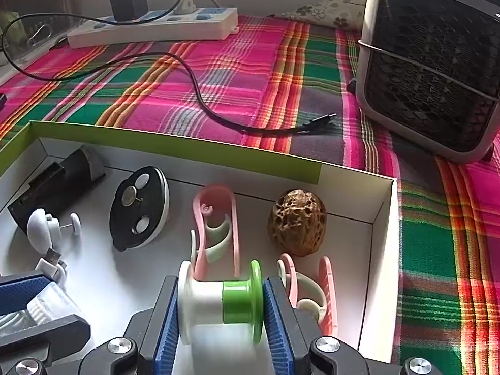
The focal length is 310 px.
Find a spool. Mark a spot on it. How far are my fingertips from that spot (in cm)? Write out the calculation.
Where the fingertips would meet: at (222, 293), depth ≈ 12.9 cm
Spool: at (203, 303), depth ≈ 10.9 cm
Forward = object depth − fingertip depth = 10.9 − 12.9 = -2.0 cm
Right of the fingertips ≈ -0.7 cm
Down from the fingertips ≈ -0.2 cm
Total distance = √(forward² + right² + down²) = √((-2.0)² + (-0.7)² + (-0.2)²) = 2.1 cm
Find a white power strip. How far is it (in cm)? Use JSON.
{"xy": [212, 23], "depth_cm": 33.2}
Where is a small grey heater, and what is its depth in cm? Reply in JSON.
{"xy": [443, 43], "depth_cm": 13.6}
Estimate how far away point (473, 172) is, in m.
0.18
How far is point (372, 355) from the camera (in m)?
0.10
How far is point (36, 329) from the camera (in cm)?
9.7
